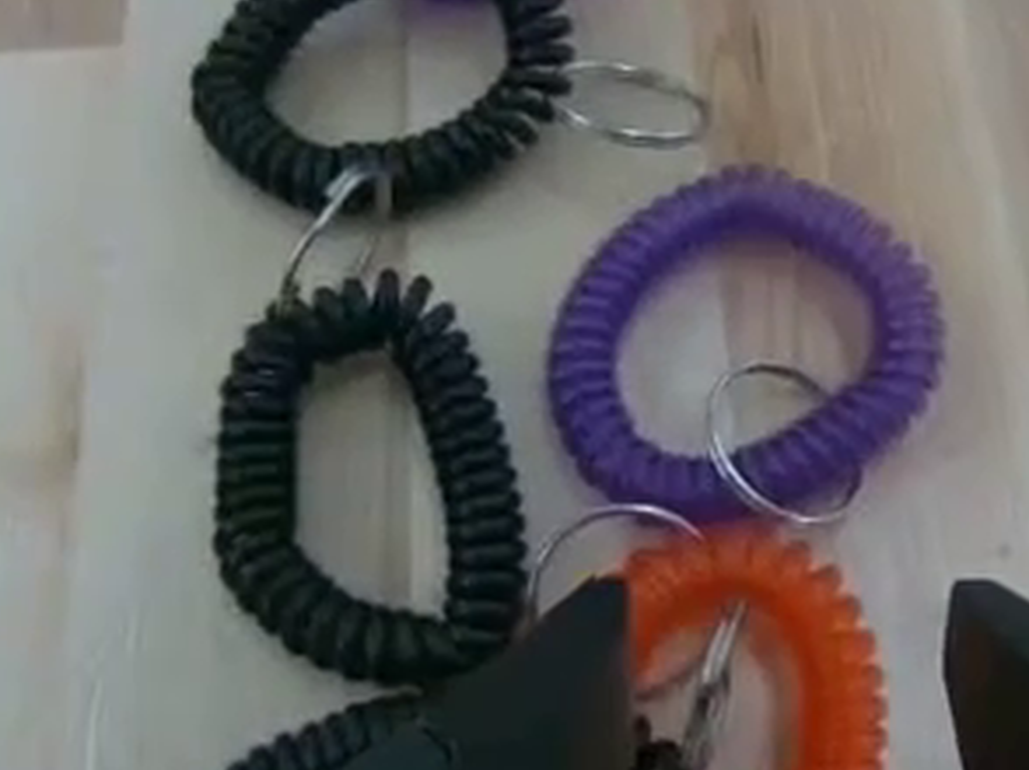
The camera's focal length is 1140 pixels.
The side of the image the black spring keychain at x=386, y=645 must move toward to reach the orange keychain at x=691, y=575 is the right.
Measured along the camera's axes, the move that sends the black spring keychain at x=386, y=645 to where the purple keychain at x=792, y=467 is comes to 50 mm right, 21 mm up and 9 mm forward.
